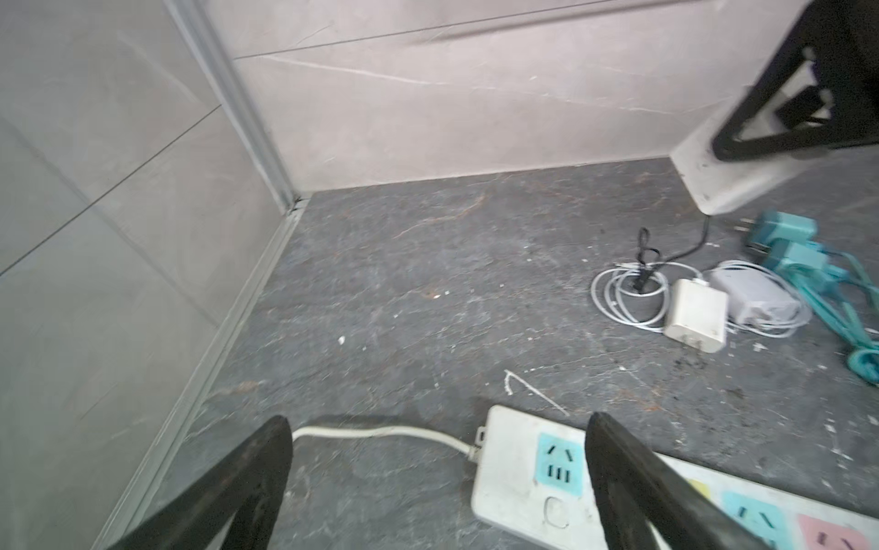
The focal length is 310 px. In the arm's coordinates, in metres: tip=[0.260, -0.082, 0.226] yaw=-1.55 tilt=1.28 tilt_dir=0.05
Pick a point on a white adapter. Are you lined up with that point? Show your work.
White adapter: pixel (697, 312)
Going straight down, the gripper lands at: (469, 542)
Offset right in the image ≈ 0.249 m
Offset up in the image ≈ 0.158 m
Image right, in the arm's axes = (cos(yaw), sin(yaw)) = (cos(-1.55), sin(-1.55)) = (0.021, -1.000)
Image up, in the arm's axes = (-sin(yaw), cos(yaw)) = (1.000, 0.021)
Move = offset right × image right + offset up × image up = 0.249 × (0.021, -1.000) + 0.158 × (1.000, 0.021) = (0.163, -0.246) m
Target = tip + move = (0.260, -0.082) + (0.163, -0.246) = (0.423, -0.328) m
Length of the move = √(0.163² + (-0.246)²) = 0.295 m
Lined up (within 0.02 m)? 0.295 ≥ 0.02, so no
